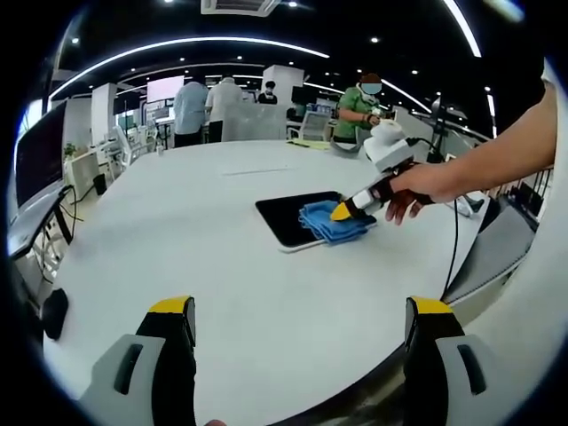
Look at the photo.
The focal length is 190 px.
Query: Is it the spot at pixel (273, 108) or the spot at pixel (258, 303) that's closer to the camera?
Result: It looks like the spot at pixel (258, 303) is nearer.
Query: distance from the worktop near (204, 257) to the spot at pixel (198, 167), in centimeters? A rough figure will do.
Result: I get 48 cm.
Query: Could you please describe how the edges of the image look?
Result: The view has strong fisheye distortion, with dark, rounded corners.
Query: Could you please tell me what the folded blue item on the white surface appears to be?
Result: A folded cloth
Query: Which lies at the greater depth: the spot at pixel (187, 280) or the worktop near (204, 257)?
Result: The more distant is the worktop near (204, 257).
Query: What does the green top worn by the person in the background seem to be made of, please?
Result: Fabric
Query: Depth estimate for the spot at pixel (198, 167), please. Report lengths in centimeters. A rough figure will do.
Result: The camera is 60 cm from the spot at pixel (198, 167).
